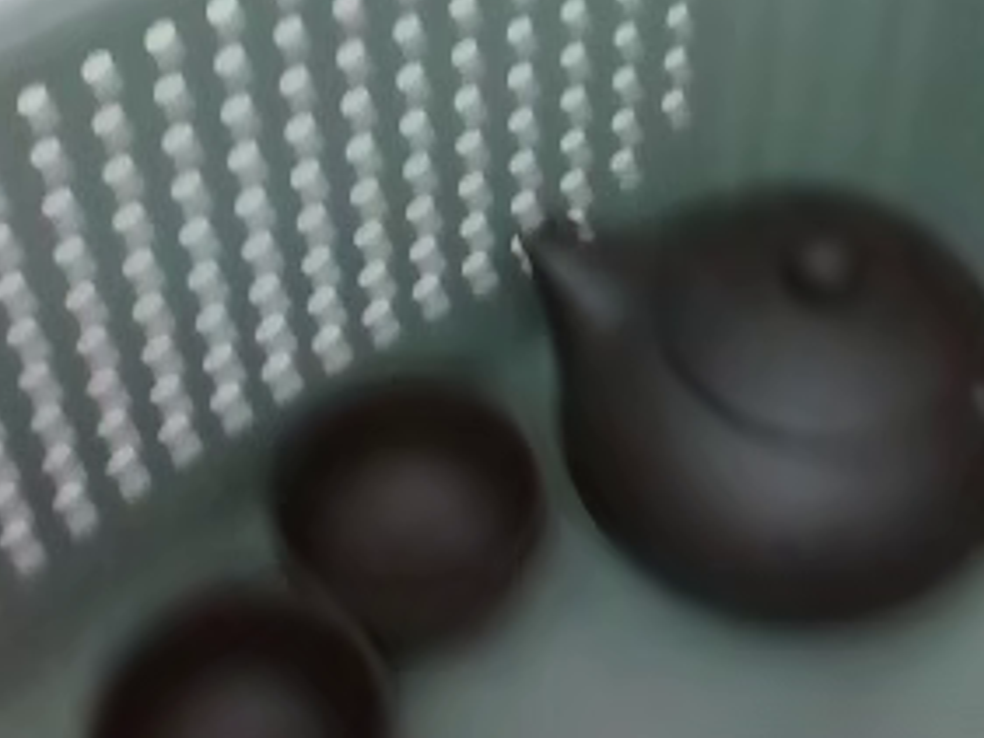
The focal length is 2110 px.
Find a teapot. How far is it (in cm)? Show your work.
Position in the image: (803, 414)
Endpoints: (821, 191), (899, 604)
Span in the image = √((899 − 821)² + (604 − 191)²) = 420 px
Real span ≈ 7.2 cm
Distance from the camera = focal length × real span / span in the image = 2110 × 7.2 / 420 = 36.2 cm
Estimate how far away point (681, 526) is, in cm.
35.7
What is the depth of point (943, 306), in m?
0.367
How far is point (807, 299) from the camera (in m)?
0.358
